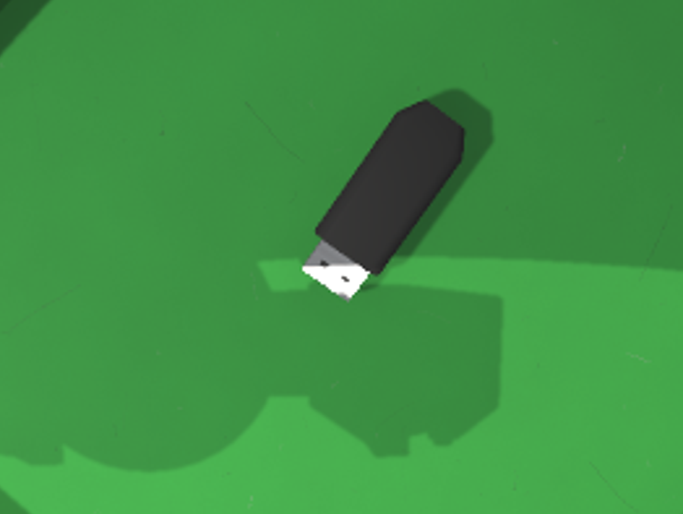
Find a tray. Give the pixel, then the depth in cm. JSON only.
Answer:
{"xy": [475, 397], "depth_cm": 25.6}

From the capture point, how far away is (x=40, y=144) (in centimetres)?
24.1

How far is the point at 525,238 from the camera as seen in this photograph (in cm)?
25.1

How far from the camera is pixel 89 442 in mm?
251

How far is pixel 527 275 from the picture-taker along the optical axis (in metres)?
0.252

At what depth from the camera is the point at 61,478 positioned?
0.252 m

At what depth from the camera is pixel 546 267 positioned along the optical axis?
25.2cm

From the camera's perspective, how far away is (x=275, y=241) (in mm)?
247

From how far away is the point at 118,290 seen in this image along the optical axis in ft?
0.809

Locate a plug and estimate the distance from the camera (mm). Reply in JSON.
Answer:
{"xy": [387, 196], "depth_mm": 239}
